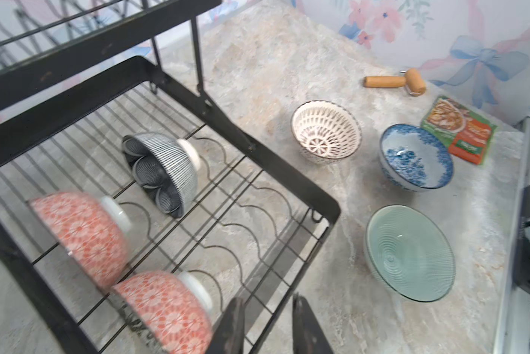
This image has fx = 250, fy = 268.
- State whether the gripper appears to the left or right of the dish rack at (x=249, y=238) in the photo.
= right
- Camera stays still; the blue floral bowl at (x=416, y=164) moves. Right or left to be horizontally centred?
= left
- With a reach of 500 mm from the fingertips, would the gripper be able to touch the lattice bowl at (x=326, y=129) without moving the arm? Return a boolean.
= True
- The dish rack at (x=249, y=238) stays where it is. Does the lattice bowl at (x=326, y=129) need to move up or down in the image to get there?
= down
